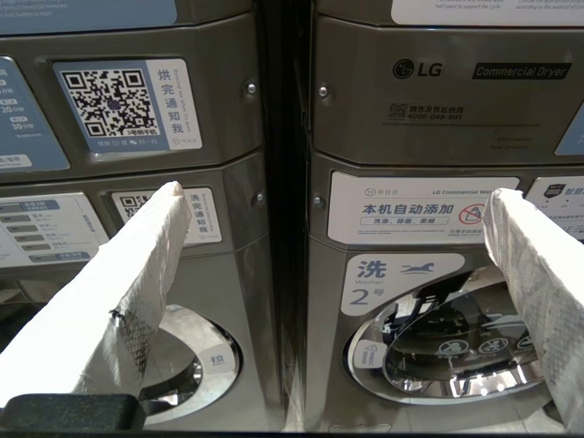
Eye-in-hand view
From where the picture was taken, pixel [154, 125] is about 0.345 m away.
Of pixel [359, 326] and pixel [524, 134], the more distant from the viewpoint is pixel [359, 326].
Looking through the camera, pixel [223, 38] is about 0.306 m away.
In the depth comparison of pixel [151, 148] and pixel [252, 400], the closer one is pixel [151, 148].
